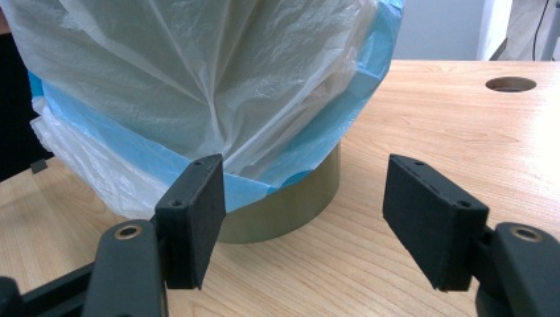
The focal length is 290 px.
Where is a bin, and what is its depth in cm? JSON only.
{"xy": [291, 213], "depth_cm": 22.3}
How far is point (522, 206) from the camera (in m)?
0.208
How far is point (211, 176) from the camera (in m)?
0.090
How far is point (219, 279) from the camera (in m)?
0.212
